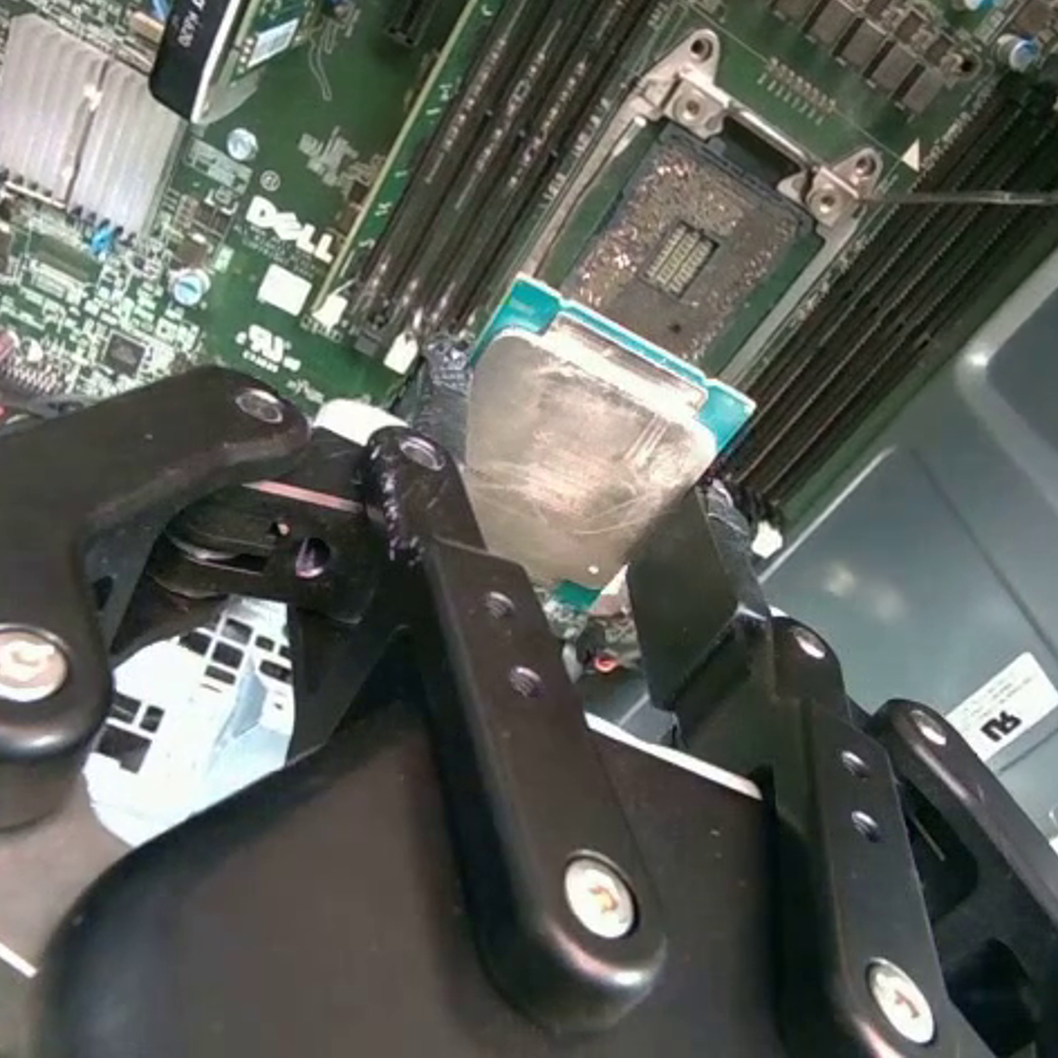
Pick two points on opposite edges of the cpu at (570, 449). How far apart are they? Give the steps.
Real span ≈ 3.9 cm
Edges: (468, 389), (667, 505)
Span in pixels = √((667 - 468)² + (505 - 389)²) = 230 px
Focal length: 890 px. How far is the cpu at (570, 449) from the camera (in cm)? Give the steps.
Distance from the camera = focal length × real span / span in pixels = 890 × 3.9 / 230 = 15.1 cm
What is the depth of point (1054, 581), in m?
0.209
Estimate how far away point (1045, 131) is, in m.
0.233
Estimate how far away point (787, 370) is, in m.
0.273
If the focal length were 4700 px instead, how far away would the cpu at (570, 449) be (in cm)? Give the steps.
Distance from the camera = focal length × real span / span in pixels = 4700 × 3.9 / 230 = 79.7 cm
